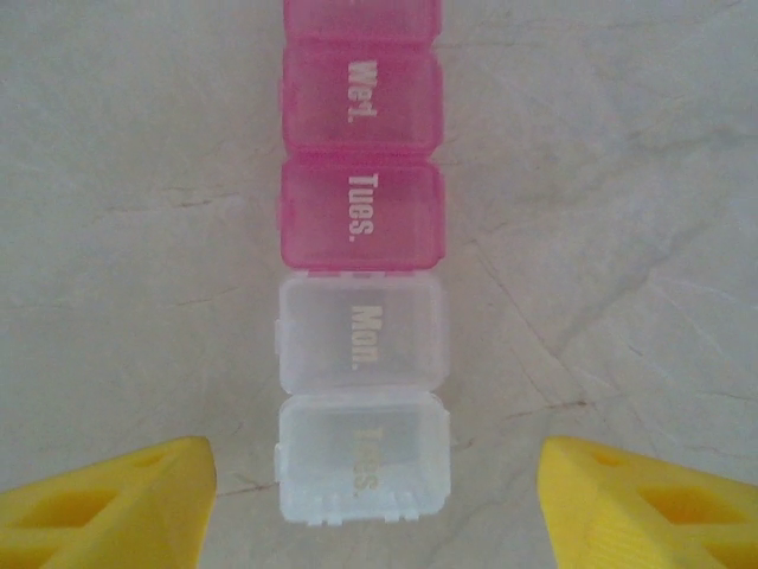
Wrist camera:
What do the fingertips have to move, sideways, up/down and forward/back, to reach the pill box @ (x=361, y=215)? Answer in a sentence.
The move that takes the tool tip to the pill box @ (x=361, y=215), in its own frame, is 0.3cm left, 3.8cm up and 4.0cm forward.
